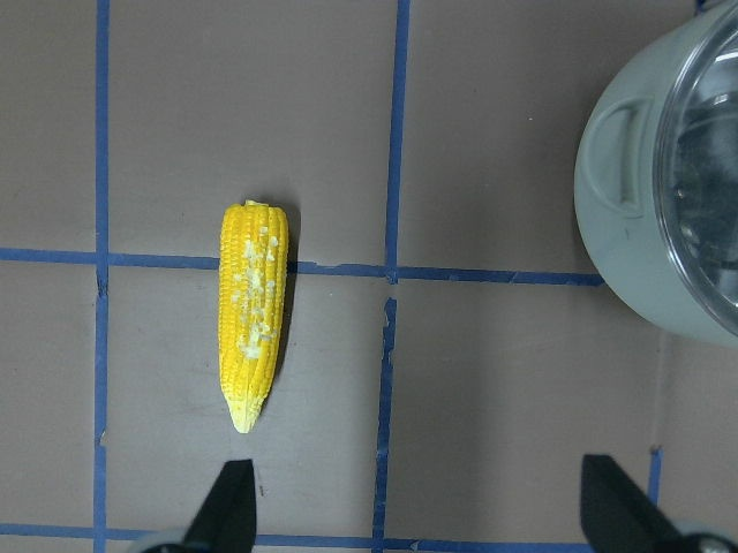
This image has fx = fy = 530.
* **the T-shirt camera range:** No T-shirt in view
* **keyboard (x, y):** Not in this picture
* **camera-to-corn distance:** 401 mm
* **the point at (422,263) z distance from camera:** 447 mm
